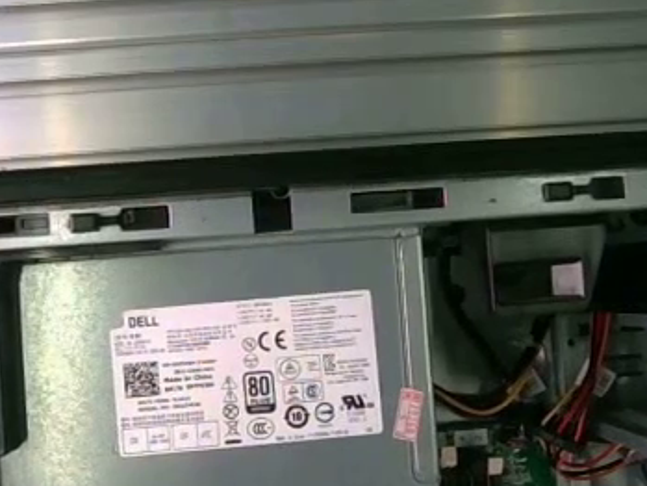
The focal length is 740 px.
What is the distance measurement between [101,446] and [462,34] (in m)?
0.288

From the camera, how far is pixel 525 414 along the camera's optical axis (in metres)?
0.353

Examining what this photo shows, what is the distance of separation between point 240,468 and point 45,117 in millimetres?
235

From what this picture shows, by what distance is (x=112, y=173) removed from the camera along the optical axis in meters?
0.203

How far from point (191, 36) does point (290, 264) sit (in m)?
0.207

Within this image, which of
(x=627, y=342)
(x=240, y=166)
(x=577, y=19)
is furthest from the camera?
(x=577, y=19)

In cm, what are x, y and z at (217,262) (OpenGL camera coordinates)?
(-3.1, -0.6, -21.4)

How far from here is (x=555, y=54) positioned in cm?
40.1

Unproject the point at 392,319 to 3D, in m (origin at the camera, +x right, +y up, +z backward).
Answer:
(0.020, -0.023, -0.219)

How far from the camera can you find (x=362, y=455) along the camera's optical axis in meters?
0.215

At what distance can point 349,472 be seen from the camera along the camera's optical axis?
0.214 m

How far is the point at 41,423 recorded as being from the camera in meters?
0.205

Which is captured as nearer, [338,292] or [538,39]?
[338,292]

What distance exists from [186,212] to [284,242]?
0.099ft

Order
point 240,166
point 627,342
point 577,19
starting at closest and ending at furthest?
point 240,166, point 627,342, point 577,19

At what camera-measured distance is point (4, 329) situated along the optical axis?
20.1 cm

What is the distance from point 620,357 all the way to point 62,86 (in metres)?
0.313

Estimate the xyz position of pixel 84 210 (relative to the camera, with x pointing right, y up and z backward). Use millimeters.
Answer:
(-67, 9, -201)

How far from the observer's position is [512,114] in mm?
396

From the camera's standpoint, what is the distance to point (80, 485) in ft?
0.675

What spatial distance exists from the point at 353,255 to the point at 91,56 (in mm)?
224

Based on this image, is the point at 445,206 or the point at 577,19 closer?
the point at 445,206
